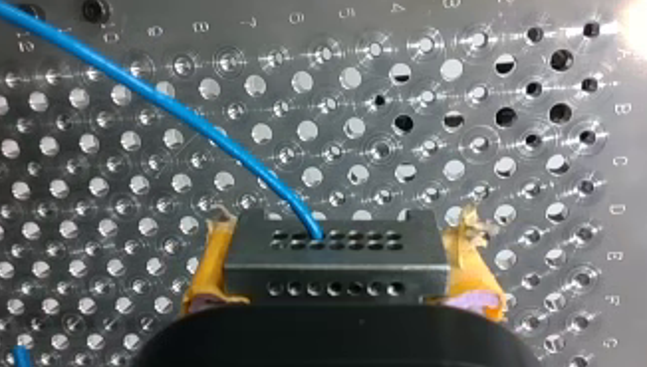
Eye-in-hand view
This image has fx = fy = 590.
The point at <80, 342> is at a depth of 0.305 metres.
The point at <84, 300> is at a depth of 0.297 metres.
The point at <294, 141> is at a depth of 0.257 metres.
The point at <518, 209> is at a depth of 0.247 metres.
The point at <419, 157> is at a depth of 0.249 metres.
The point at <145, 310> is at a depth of 0.293 metres.
